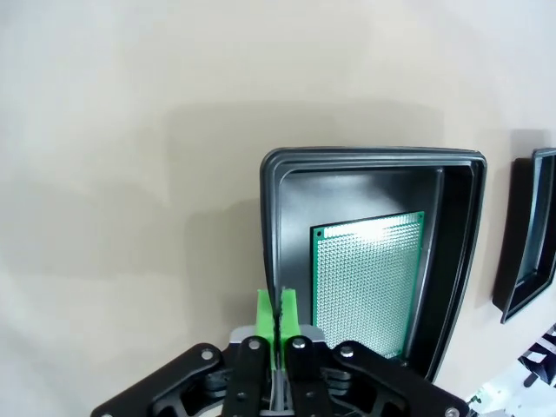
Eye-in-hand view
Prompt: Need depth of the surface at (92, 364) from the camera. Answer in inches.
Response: 6.8 inches

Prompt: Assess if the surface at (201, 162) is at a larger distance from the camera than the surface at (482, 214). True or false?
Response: false

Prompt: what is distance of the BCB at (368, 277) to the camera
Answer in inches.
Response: 6.8 inches

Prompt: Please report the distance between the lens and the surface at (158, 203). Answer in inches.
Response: 6.4 inches

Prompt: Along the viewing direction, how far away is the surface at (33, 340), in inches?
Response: 6.1 inches

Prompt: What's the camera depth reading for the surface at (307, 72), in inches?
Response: 6.5 inches

